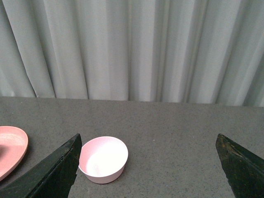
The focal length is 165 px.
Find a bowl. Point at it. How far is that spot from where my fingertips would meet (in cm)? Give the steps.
Where the fingertips would meet: pixel (145, 138), depth ≈ 10.0 cm
Bowl: pixel (103, 159), depth ≈ 43.7 cm
Ahead = object depth − fingertip depth = 43.7 − 10.0 = 33.7 cm
Right of the fingertips ≈ -8.5 cm
Down from the fingertips ≈ 13.3 cm
Straight-line distance = √(ahead² + right² + down²) = √(33.7² + (-8.5)² + 13.3²) = 37.2 cm
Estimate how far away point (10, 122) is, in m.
0.576
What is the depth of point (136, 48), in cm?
62.2
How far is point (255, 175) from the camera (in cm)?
7.1
